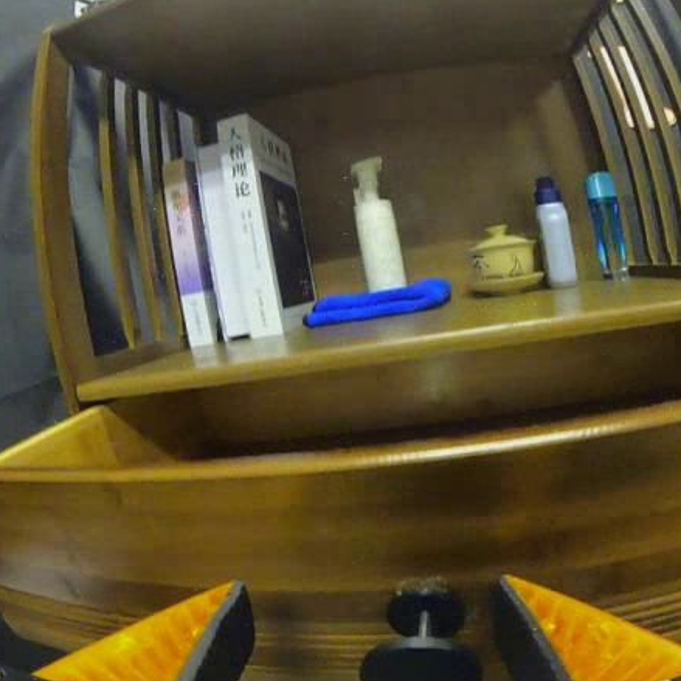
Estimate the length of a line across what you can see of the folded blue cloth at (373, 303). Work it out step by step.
Physical size ~ 14.6 cm
Opposite edges: (306, 316), (450, 290)
Size in the image = sqrt((450 - 306)**2 + (316 - 290)**2) = 146 px
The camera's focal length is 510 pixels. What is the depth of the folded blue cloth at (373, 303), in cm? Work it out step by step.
Distance from the camera = focal length * physical size / size in the image = 510 * 14.6 / 146 = 51.0 cm
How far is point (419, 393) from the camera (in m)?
0.463
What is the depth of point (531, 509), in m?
0.149
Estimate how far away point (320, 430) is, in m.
0.484
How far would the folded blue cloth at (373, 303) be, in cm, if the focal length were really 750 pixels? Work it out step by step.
Distance from the camera = focal length * physical size / size in the image = 750 * 14.6 / 146 = 75.0 cm
